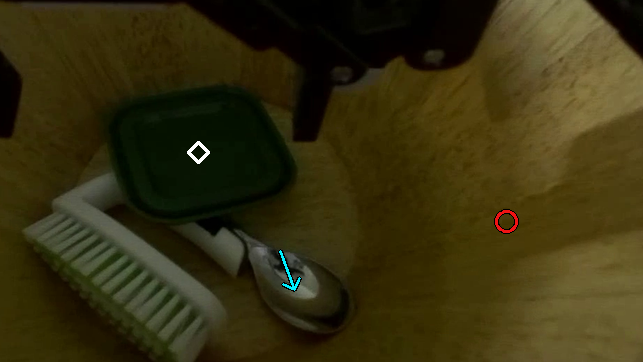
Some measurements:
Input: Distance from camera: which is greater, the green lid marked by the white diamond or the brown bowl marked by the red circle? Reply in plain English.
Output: Between the green lid marked by the white diamond and the brown bowl marked by the red circle, the more distant from the lens is the green lid.
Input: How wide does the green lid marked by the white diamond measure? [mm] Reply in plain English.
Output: The green lid marked by the white diamond has a width of 88 mm.
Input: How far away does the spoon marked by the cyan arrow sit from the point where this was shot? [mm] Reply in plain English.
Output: Looking through the camera, the spoon marked by the cyan arrow is about 236 mm away.
